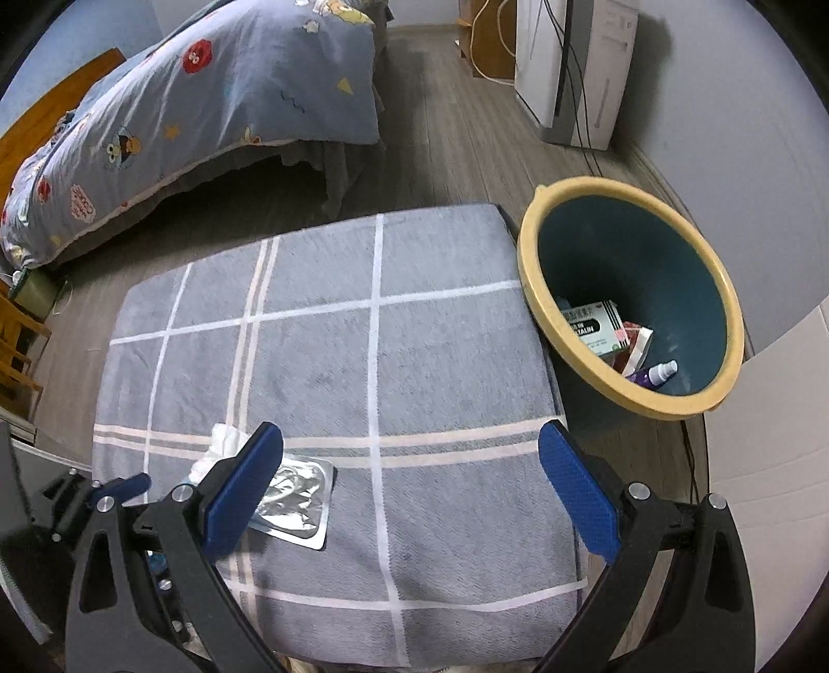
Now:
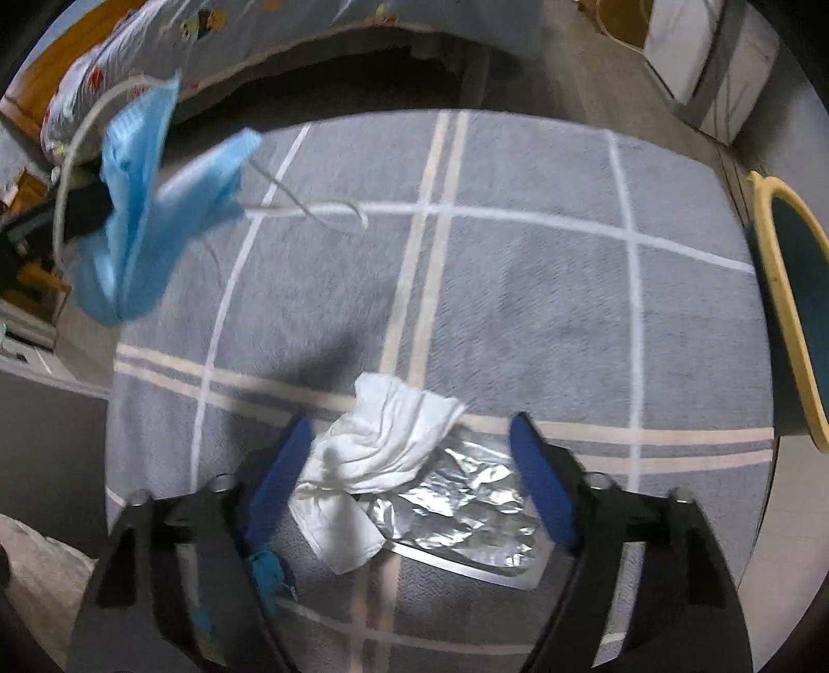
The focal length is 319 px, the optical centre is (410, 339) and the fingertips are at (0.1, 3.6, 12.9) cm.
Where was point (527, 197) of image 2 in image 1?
[305, 296]
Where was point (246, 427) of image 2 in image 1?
[170, 462]
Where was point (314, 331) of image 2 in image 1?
[196, 403]
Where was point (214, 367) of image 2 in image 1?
[151, 431]
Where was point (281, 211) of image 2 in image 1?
[177, 331]
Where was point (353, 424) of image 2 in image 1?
[211, 452]
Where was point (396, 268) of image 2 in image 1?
[232, 360]
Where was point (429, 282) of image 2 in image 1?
[247, 366]
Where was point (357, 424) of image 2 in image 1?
[212, 452]
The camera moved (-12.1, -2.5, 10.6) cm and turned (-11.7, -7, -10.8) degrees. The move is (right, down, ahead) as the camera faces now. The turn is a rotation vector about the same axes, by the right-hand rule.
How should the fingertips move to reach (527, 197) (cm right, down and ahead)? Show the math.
In image 1: (305, 296)
Lens distortion: too large to triangulate
Depth by eye ~ 17.1 cm
Right of the camera ~ 7.1 cm
Down from the camera ~ -8.6 cm
Offset = (right, down, depth) - fingertips = (7.1, -8.6, 17.1) - (0.1, 3.6, 12.9) = (7.0, -12.2, 4.2) cm
Between the fingers? no
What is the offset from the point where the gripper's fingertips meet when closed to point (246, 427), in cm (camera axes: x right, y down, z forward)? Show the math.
In image 1: (170, 462)
Lens distortion: too large to triangulate
Depth by eye ~ 15.8 cm
Right of the camera ~ -9.2 cm
Down from the camera ~ 5.0 cm
Offset = (right, down, depth) - fingertips = (-9.2, 5.0, 15.8) - (0.1, 3.6, 12.9) = (-9.3, 1.4, 2.9) cm
Between the fingers? no
